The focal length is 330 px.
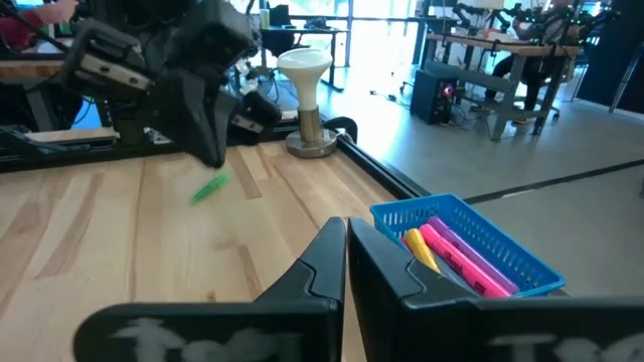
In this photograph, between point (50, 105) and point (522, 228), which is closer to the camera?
point (50, 105)

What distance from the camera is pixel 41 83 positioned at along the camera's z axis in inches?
51.30

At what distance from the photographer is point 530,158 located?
2.672 meters

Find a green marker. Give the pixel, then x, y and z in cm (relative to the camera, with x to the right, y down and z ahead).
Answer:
(209, 188), at (-16.3, 1.5, 48.7)

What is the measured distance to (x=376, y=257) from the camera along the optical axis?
0.076 metres

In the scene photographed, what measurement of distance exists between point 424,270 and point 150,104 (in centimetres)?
26.2

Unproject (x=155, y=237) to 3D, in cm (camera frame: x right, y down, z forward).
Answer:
(-19.4, 7.0, 38.5)

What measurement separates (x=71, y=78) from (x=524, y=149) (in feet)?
10.749

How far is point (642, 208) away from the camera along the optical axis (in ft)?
6.663

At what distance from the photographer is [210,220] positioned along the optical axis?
1.376 ft

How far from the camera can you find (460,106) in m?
3.463

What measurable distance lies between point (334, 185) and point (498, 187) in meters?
2.083

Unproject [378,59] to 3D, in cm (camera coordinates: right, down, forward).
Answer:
(86.6, -174.5, 481.9)

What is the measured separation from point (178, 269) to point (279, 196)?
17.6 cm

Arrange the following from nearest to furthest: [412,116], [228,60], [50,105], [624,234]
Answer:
1. [228,60]
2. [50,105]
3. [624,234]
4. [412,116]

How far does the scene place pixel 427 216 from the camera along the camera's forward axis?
368mm

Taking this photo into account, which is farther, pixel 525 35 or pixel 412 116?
pixel 412 116

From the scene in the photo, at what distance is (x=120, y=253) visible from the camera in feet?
1.177
